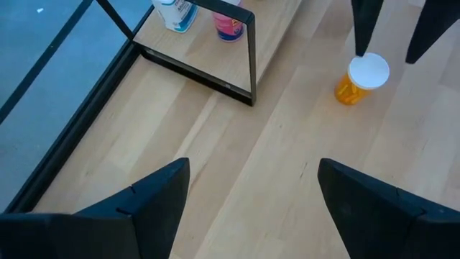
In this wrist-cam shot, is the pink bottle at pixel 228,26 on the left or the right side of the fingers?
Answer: Left.
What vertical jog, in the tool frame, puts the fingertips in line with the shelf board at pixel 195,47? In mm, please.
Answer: It's 55 millimeters up.
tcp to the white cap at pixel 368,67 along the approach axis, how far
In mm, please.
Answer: Still 188 millimeters.
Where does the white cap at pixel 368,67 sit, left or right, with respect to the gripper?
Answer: My answer: right.
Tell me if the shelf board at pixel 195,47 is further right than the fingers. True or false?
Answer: false
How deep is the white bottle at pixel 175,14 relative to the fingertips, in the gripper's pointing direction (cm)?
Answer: 23.8 centimeters ahead.
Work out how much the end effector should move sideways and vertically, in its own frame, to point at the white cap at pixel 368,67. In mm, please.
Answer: Aligning the claw with the white cap at pixel 368,67 in the gripper's frame takes 151 millimeters right and 33 millimeters up.
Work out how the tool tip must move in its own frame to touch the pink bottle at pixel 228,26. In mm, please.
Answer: You'd move 15 millimeters left, 80 millimeters up and 218 millimeters forward.
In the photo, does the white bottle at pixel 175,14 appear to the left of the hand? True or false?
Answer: true
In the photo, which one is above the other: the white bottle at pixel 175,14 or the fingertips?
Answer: In the photo, the white bottle at pixel 175,14 is above the fingertips.
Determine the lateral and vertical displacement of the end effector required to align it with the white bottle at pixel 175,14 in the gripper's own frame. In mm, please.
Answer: Go 85 millimeters left and 96 millimeters up.
